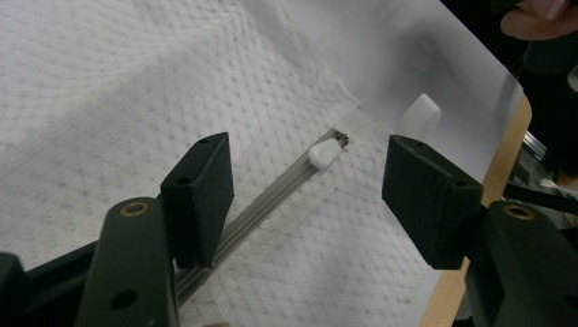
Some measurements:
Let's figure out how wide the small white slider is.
0.5 inches
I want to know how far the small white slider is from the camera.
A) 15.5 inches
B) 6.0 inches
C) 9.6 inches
B)
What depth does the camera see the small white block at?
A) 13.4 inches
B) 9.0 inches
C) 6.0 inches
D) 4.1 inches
C)
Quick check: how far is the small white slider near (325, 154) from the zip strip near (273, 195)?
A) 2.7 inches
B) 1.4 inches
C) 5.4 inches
B)
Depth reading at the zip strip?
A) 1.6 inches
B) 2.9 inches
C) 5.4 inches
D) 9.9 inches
C)
